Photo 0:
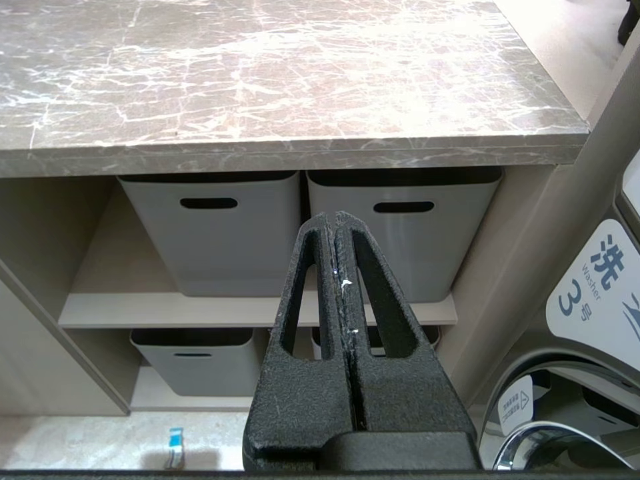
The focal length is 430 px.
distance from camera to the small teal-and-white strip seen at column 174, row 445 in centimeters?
~104.0 centimeters
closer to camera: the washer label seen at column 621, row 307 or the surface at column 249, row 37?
The washer label seen at column 621, row 307
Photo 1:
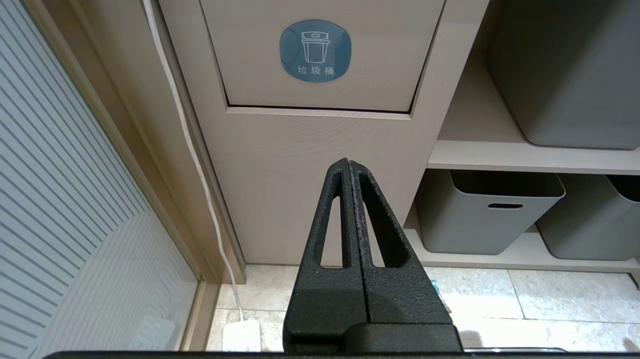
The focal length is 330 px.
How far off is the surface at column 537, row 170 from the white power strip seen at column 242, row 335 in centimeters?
~76.1 centimeters
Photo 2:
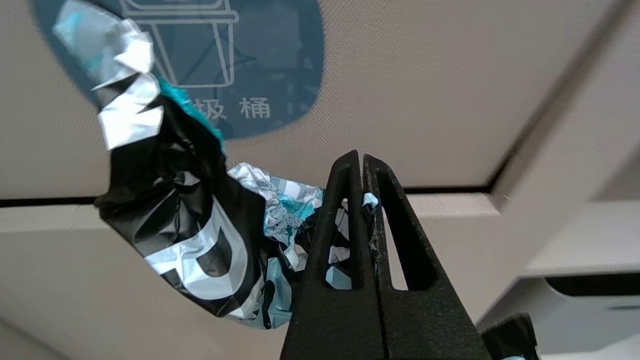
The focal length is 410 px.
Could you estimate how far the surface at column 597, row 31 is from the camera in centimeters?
~15.5 centimeters
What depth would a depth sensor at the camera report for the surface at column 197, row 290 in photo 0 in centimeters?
~77.8 centimeters
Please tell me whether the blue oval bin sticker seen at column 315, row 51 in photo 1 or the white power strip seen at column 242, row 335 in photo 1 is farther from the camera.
The white power strip
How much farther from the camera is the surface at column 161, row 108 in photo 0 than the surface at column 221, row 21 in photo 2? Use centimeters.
31.2 centimeters
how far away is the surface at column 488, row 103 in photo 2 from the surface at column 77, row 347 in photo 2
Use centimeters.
~34.9 centimeters
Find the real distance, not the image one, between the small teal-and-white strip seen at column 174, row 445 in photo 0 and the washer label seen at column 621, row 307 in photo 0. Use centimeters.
~101.3 centimeters
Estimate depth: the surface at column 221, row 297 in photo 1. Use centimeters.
~90.5 centimeters
